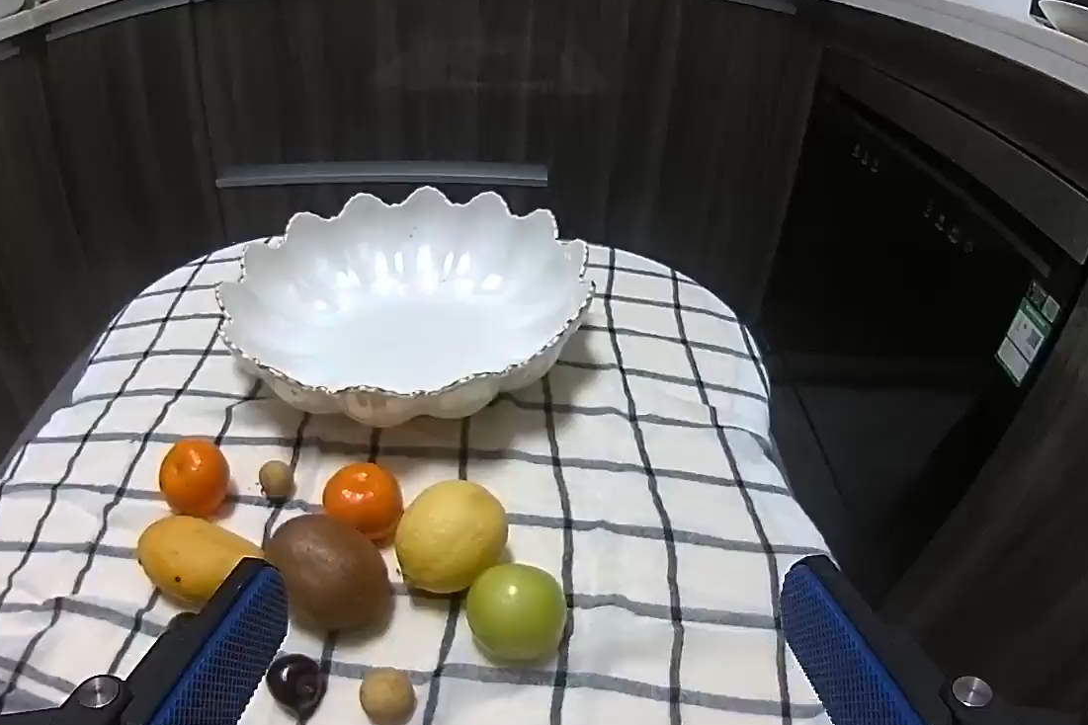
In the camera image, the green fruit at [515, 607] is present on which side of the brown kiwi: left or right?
right
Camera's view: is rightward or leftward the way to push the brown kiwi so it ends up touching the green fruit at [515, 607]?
rightward
